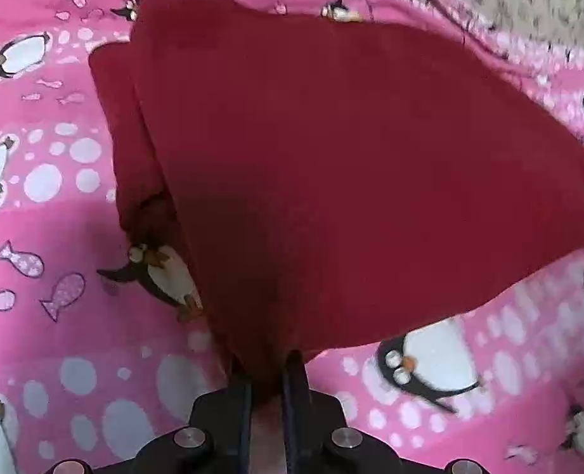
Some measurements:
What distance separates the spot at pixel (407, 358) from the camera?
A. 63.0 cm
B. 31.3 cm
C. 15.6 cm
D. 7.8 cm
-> C.
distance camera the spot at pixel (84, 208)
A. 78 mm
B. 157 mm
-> B.
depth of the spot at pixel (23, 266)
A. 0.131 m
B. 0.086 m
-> A.
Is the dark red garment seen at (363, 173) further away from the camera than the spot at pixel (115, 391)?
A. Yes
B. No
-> A.
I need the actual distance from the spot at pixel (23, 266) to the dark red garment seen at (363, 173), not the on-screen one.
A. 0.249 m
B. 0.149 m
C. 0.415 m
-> B.
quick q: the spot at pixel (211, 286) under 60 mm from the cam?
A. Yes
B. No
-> B.
